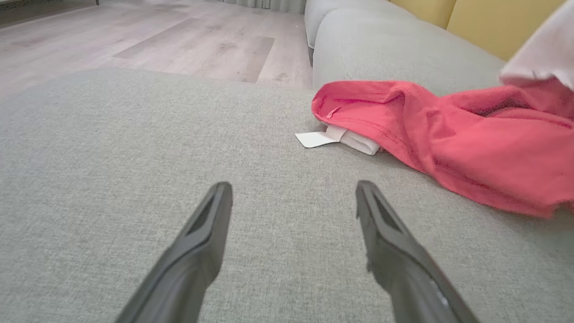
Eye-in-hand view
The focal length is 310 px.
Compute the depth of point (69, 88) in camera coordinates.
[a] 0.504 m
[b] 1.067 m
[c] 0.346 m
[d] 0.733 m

c

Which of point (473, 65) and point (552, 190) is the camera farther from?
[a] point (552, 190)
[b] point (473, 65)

b

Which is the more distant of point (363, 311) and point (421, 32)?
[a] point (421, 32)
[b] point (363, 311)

a

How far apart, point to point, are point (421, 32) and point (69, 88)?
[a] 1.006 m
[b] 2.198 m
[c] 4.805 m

a

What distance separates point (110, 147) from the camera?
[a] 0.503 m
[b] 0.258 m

b

